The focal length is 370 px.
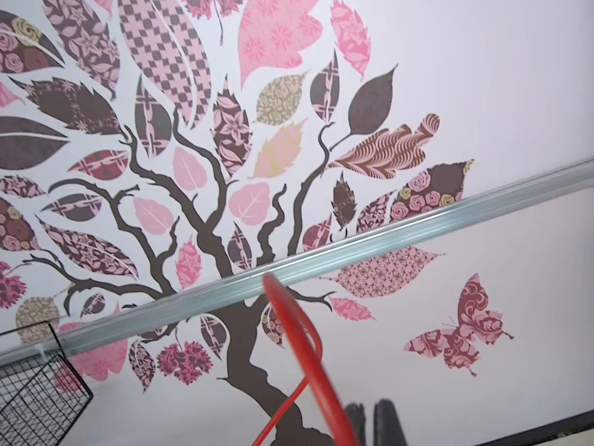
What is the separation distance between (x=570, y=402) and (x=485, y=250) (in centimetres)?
33.4

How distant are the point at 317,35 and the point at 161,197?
29.6 centimetres

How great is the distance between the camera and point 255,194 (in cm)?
54.1

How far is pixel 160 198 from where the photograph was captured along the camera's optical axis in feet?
1.832

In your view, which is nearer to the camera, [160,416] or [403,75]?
[403,75]

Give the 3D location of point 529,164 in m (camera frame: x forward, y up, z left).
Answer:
(0.470, 0.079, -0.330)

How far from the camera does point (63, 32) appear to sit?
494 mm

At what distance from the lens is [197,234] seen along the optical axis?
573 millimetres

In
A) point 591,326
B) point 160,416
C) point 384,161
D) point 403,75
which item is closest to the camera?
point 403,75

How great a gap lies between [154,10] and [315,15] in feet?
0.621

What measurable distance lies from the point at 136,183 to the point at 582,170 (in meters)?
0.609

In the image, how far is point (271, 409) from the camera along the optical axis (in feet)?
2.243

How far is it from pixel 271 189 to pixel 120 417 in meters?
0.474

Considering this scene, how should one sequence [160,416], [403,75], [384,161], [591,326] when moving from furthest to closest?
[160,416], [591,326], [384,161], [403,75]

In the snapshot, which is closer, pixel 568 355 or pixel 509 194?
pixel 509 194

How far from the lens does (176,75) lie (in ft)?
1.624

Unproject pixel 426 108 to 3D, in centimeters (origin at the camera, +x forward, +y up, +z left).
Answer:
(46.5, 14.4, -17.3)

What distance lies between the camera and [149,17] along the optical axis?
1.557ft

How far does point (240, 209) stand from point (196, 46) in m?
0.203

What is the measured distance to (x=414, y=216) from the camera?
0.506 meters

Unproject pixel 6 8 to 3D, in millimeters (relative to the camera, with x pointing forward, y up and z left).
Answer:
(492, 233, 326)

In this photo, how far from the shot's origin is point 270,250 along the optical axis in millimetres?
570

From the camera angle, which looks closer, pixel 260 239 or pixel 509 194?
pixel 509 194
